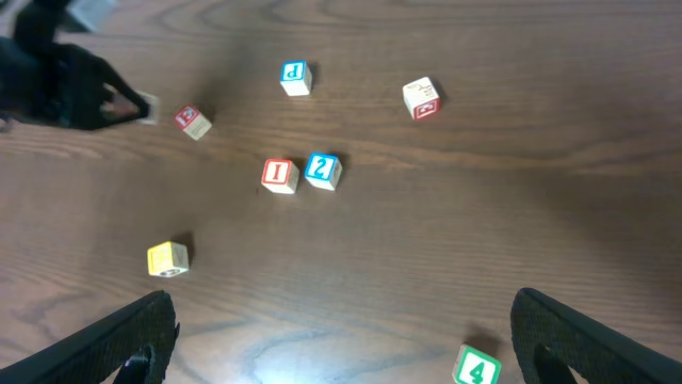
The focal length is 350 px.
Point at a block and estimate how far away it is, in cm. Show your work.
Position in the image: (166, 256)
Edge pixels: (168, 241), (168, 276)
Apparent span = 276 - 241 = 35 px
Physical span ≈ 4.1 cm
Distance from the camera = focal length × physical span / apparent span = 350 × 4.1 / 35 = 41.0 cm
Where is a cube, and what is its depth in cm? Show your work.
Position in the image: (296, 76)
Edge pixels: (296, 61), (296, 95)
Apparent span = 95 - 61 = 34 px
Physical span ≈ 4.1 cm
Distance from the camera = focal length × physical span / apparent span = 350 × 4.1 / 34 = 42.2 cm
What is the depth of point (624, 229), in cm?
31.5
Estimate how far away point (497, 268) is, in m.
0.33
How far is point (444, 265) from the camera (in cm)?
34.2
